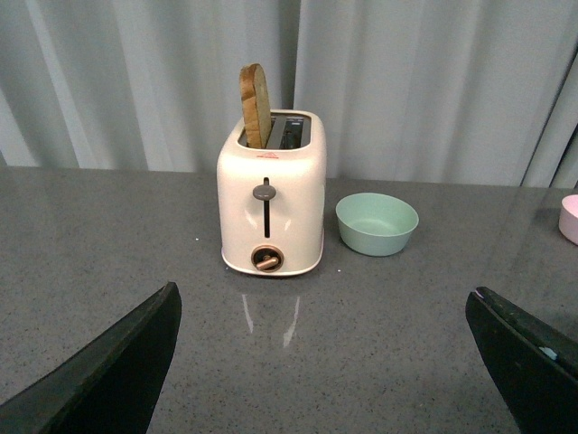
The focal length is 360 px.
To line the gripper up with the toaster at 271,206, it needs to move 2.7 centimeters to the left.
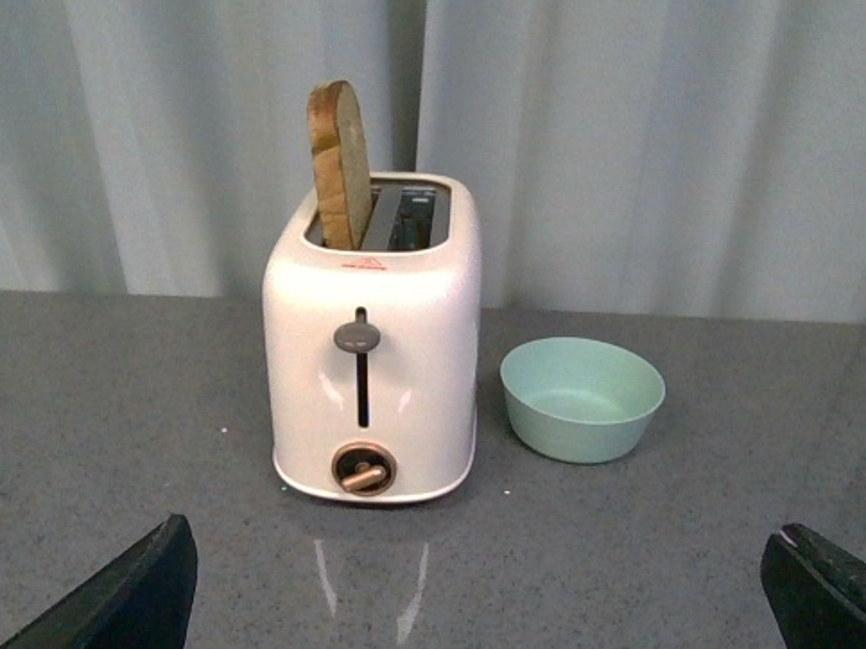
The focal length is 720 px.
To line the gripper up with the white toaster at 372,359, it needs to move 2.9 centimeters to the left.
